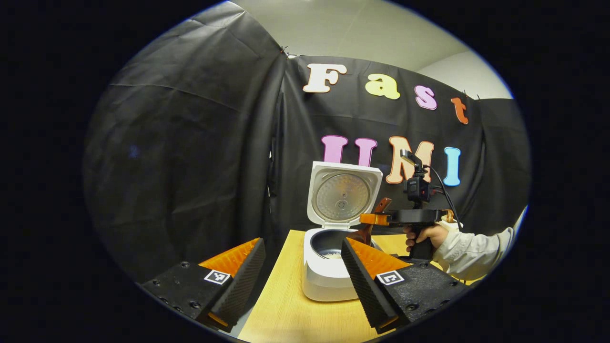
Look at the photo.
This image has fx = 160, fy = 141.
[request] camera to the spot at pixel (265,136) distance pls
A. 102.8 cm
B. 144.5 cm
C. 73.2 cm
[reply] C.
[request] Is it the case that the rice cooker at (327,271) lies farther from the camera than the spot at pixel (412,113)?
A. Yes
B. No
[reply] B.
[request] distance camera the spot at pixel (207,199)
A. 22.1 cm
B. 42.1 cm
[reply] B.
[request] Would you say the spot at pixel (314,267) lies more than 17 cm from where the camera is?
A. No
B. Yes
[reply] B.
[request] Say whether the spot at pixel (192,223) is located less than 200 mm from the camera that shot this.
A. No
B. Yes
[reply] A.
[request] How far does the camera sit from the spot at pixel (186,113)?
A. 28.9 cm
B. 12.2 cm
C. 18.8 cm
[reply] A.
